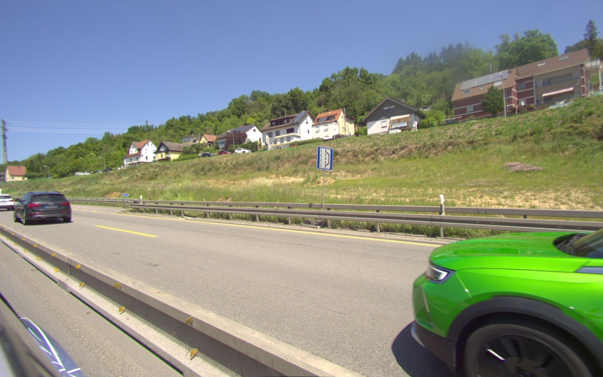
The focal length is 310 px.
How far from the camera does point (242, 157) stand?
211 ft

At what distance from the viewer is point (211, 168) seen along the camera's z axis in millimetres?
63800

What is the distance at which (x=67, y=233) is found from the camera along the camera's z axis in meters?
12.1

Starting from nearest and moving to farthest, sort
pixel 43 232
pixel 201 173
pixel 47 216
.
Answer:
pixel 43 232, pixel 47 216, pixel 201 173

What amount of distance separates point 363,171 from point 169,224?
2861 centimetres

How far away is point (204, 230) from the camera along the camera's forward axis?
1234cm

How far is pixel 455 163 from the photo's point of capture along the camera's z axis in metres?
29.6

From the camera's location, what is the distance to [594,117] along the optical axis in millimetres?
26671

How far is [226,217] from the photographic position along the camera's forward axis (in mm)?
15912

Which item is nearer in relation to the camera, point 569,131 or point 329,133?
point 569,131

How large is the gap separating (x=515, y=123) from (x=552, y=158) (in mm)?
12811

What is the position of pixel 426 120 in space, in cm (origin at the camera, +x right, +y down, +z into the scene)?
(2318, -1164, 5605)

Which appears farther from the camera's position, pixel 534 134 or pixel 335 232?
pixel 534 134

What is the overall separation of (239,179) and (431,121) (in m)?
35.2

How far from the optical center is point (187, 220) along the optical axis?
1765cm

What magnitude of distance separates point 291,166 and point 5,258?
45.7 m

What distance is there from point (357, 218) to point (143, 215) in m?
16.3

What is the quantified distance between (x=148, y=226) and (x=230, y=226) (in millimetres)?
3934

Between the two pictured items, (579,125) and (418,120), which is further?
(418,120)

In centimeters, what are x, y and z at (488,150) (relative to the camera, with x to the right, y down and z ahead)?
(1973, -373, 3221)

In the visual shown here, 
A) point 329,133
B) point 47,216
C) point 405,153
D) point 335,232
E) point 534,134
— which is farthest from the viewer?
point 329,133

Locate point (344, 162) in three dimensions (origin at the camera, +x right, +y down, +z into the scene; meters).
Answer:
(7.14, -3.67, 47.48)

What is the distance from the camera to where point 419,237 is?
9225mm
